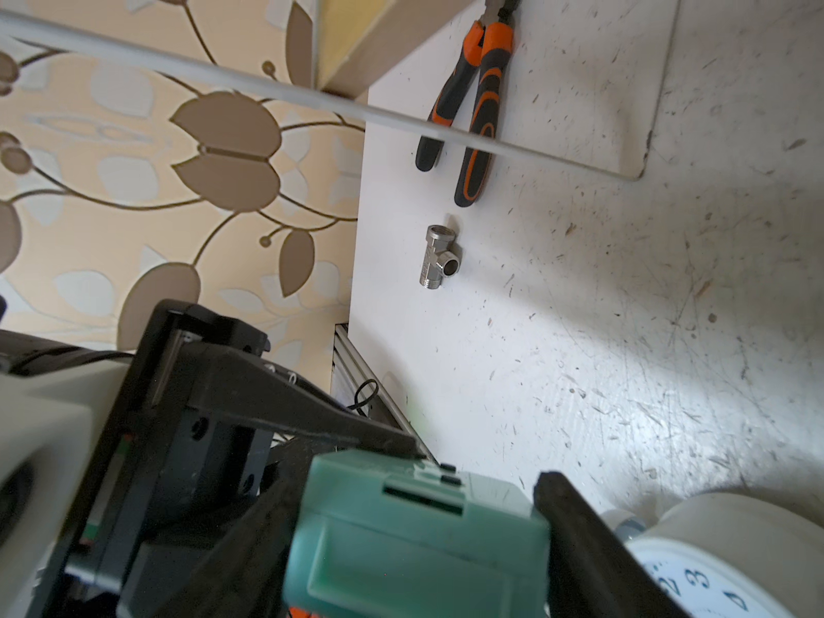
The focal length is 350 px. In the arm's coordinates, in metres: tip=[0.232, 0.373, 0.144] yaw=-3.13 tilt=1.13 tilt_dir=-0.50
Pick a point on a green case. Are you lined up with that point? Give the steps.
Green case: at (422, 511)
Where the gripper would land if it went straight down: (675, 420)
Error right in the image ≈ 0.020 m (measured parallel to the ground, though from here the point appears left of the landing spot)
Error up in the image ≈ 0.009 m (measured parallel to the ground, though from here the point appears below the landing spot)
Image right, in the arm's axes = (cos(yaw), sin(yaw)) = (cos(-3.13), sin(-3.13)) = (-1.000, -0.012)
Image up, in the arm's axes = (-sin(yaw), cos(yaw)) = (0.012, -1.000)
Move = error right · image right + error up · image up = 0.020 · (-1.000, -0.012) + 0.009 · (0.012, -1.000) = (-0.020, -0.009) m
Goal = tip + move = (0.232, 0.373) + (-0.020, -0.009) = (0.212, 0.364) m
Distance to move = √((-0.020)² + (-0.009)²) = 0.022 m
Lined up (within 0.02 m)? 0.022 ≥ 0.02, so no
